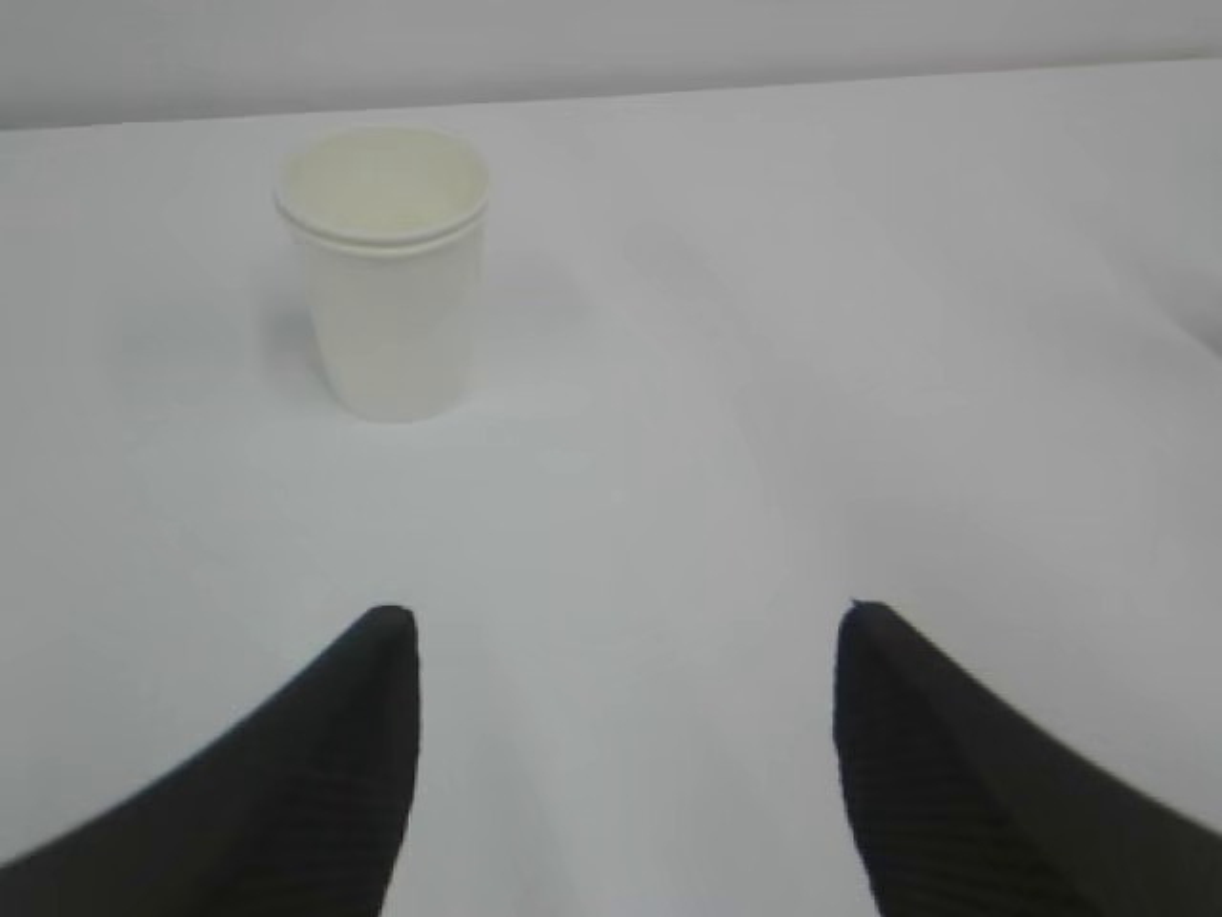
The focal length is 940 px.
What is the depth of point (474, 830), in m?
0.23
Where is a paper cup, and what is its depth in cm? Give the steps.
Position in the image: (384, 205)
Edge pixels: (360, 412), (387, 127)
Apparent span = √((387 − 360)² + (412 − 127)²) = 286 px
Physical span ≈ 10.0 cm
Distance = focal length × physical span / apparent span = 940 × 10.0 / 286 = 32.9 cm
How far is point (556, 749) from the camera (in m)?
0.25
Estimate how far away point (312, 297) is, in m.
0.31
